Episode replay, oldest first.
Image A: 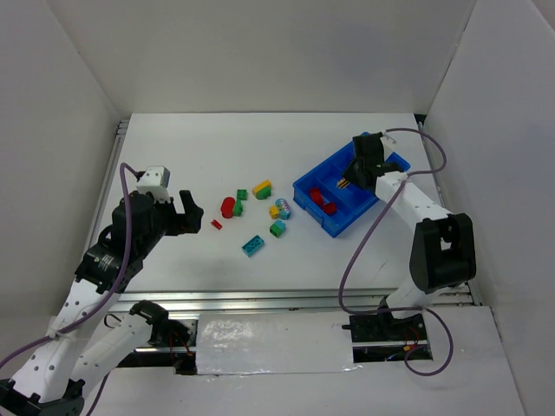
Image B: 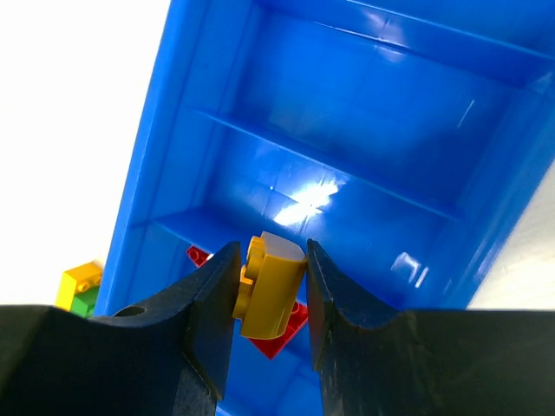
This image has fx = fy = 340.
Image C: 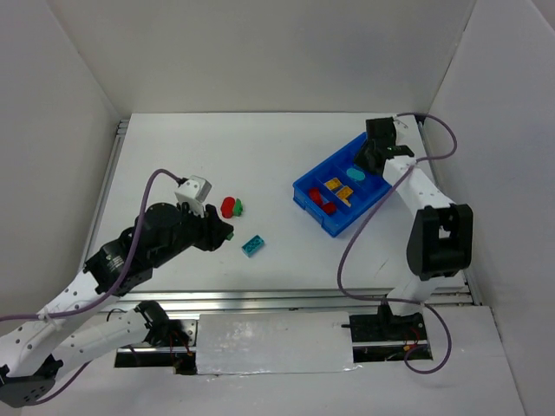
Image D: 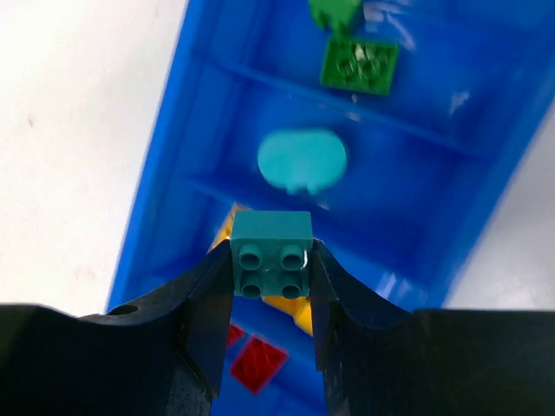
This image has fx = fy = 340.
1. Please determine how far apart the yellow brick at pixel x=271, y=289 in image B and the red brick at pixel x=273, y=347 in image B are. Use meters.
0.147 m.
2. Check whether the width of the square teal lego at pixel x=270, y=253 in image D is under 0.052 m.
Yes.
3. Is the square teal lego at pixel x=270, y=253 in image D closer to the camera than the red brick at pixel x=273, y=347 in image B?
Yes.
